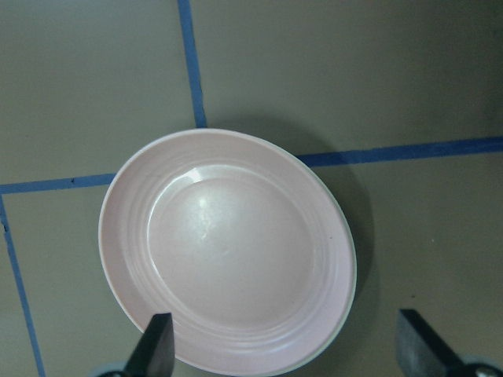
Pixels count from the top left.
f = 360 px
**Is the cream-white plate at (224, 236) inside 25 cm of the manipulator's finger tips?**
yes

